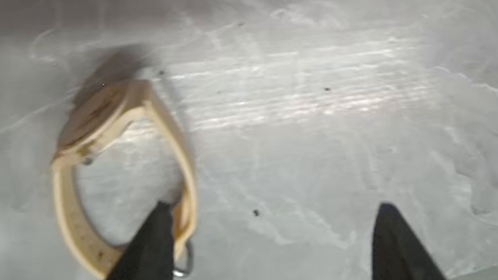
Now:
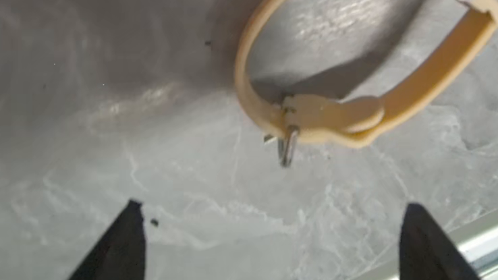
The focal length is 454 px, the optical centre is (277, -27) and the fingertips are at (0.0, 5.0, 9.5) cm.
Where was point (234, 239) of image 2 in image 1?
[303, 242]
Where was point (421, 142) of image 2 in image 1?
[443, 199]
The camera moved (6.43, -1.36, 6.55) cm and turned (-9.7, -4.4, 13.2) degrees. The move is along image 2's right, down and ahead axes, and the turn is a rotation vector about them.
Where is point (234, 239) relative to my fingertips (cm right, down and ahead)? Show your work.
Same point in image 1: (303, 242)
Lens distortion: small
Without the rotation = (303, 242) rotated by (9.7, 4.4, -13.2) degrees = (383, 134)
Parallax in x = 383 − 234 = 149 px
Pixels from centre = 383 − 277 = 106 px
Depth = (focal length × move right − pixels from centre × move ahead) / parallax = (454 × 6.43 − 106 × 6.55) / 149 = (2919.22 − 694.3) / 149 = 2224.92 / 149 = 14.9 cm
Right of the camera ≈ -1.4 cm
Down from the camera ≈ 8.2 cm
Offset = (right, down, depth) − fingertips = (-1.4, 8.2, 14.9) − (0.0, 5.0, 9.5) = (-1.4, 3.2, 5.4) cm
If I closed now, would that point be between the fingertips? no
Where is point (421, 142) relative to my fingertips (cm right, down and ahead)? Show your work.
Same point in image 1: (443, 199)
Lens distortion: small
Without the rotation = (443, 199) rotated by (9.7, 4.4, -13.2) degrees = (510, 71)
Parallax in x = 510 − 421 = 89 px
Pixels from centre = 510 − 277 = 233 px
Depth = (focal length × move right − pixels from centre × move ahead) / parallax = (454 × 6.43 − 233 × 6.55) / 89 = (2919.22 − 1526.15) / 89 = 1393.07 / 89 = 15.7 cm
Right of the camera ≈ 4.9 cm
Down from the camera ≈ 5.5 cm
Offset = (right, down, depth) − fingertips = (4.9, 5.5, 15.7) − (0.0, 5.0, 9.5) = (4.9, 0.5, 6.2) cm
If I closed now, would that point be between the fingertips? no
